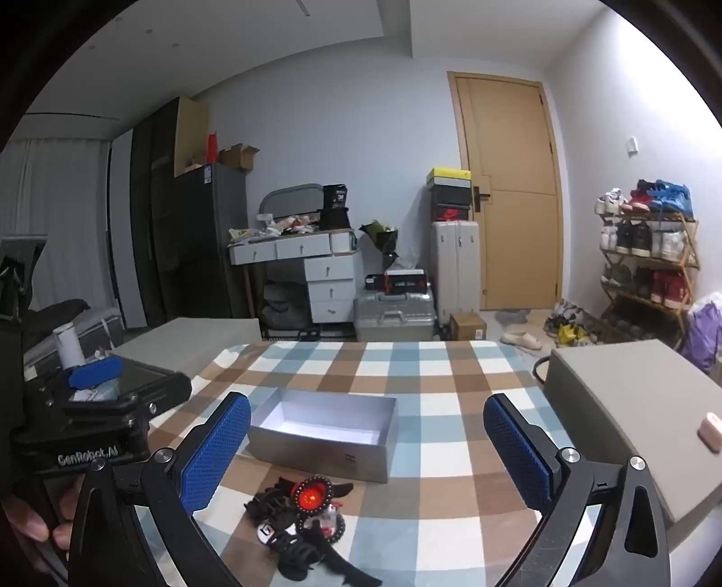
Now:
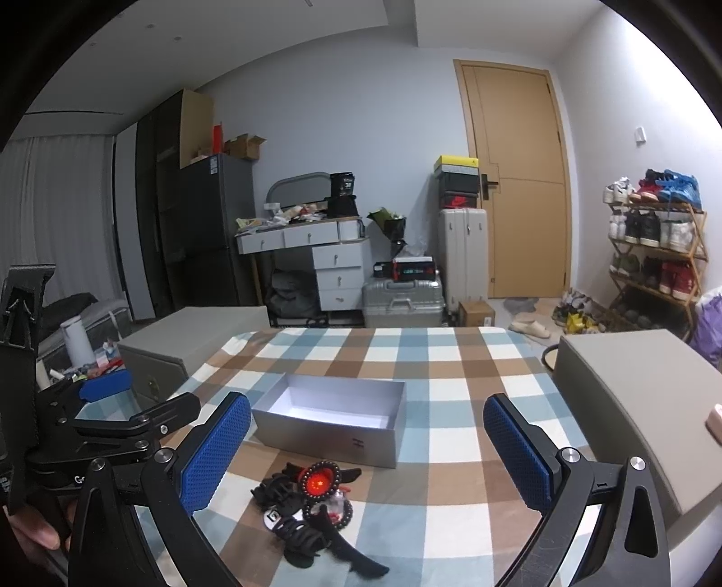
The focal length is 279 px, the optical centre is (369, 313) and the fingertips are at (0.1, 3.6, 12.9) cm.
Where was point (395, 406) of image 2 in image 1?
[387, 421]
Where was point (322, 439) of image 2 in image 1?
[314, 454]
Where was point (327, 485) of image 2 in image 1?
[320, 499]
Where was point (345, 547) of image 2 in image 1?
[339, 561]
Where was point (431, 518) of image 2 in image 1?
[424, 531]
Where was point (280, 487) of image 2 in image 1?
[274, 501]
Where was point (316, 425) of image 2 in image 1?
[308, 440]
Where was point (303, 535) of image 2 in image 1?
[297, 548]
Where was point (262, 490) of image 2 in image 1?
[255, 504]
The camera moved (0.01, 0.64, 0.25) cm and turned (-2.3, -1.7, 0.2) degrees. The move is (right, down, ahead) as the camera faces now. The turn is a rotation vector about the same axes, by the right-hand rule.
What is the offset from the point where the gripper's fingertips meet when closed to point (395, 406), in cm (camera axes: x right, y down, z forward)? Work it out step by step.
Match in image 1: (387, 421)
Lens distortion: small
With the camera's turn undone = (387, 421) rotated by (2.3, 1.7, -0.2) degrees = (395, 408)
Shift in y = 408 - 406 = 2 px, too small to triangulate
Estimated depth ≈ 36.9 cm
Right of the camera ≈ 3.6 cm
Down from the camera ≈ 12.8 cm
Offset = (right, down, depth) - fingertips = (3.6, 12.8, 36.9) - (0.1, 3.6, 12.9) = (3.5, 9.2, 24.0) cm
If I closed now, would that point be between the fingertips? no
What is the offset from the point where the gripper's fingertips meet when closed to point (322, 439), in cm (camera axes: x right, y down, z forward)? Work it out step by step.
Match in image 1: (314, 454)
Lens distortion: too large to triangulate
Estimated depth ≈ 29.6 cm
Right of the camera ≈ -5.4 cm
Down from the camera ≈ 14.5 cm
Offset = (right, down, depth) - fingertips = (-5.4, 14.5, 29.6) - (0.1, 3.6, 12.9) = (-5.5, 10.9, 16.7) cm
If I closed now, would that point be between the fingertips? no
